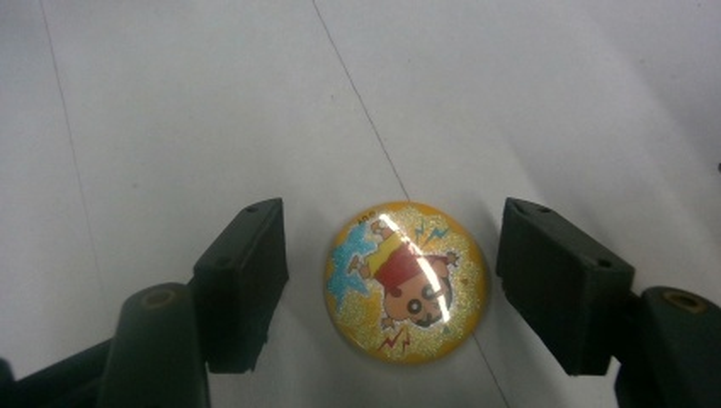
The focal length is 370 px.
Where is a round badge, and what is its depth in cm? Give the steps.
Location: (403, 267)
Endpoints: (325, 283), (485, 283)
Span in the image = 485 - 325 = 160 px
Real span: about 4.3 cm
Distance = focal length * real span / span in the image = 370 * 4.3 / 160 = 9.9 cm
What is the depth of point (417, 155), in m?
0.116
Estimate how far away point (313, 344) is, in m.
0.101
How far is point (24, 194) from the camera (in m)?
0.113
